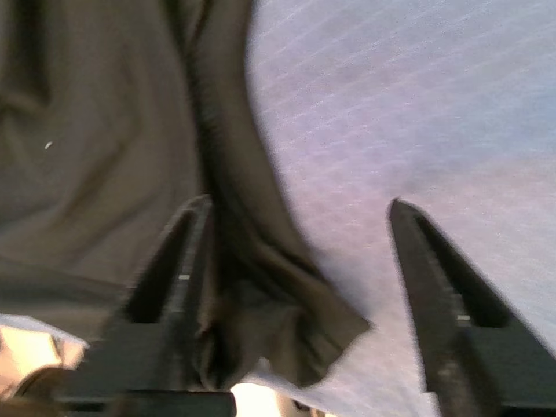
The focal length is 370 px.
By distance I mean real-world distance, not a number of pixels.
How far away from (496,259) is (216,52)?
13.2cm

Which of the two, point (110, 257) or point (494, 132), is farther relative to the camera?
point (110, 257)

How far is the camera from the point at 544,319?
14.7cm

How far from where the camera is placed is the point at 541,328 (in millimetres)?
148

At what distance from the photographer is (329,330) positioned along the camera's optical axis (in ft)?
0.538

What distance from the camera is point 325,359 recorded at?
165mm

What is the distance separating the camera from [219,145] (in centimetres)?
15.2

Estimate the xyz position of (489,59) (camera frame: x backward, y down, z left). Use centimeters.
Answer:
(-12.0, -4.7, -6.7)

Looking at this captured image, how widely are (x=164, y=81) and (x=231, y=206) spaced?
2.22 inches

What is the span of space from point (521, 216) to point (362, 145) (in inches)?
2.45

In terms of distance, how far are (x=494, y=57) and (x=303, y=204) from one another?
0.082 meters

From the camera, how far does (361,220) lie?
0.150 meters

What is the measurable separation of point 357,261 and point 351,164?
0.042 m

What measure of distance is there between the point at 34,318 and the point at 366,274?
7.35 inches

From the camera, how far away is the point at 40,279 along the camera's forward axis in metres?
0.206

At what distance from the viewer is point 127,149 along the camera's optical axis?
16.4cm

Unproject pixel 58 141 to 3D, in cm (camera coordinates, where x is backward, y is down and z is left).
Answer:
(-17.2, -3.1, 10.3)

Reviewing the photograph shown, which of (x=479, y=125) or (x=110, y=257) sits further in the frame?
(x=110, y=257)

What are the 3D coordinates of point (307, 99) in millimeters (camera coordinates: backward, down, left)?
(-140, -40, -11)

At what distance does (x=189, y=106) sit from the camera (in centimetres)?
14.7
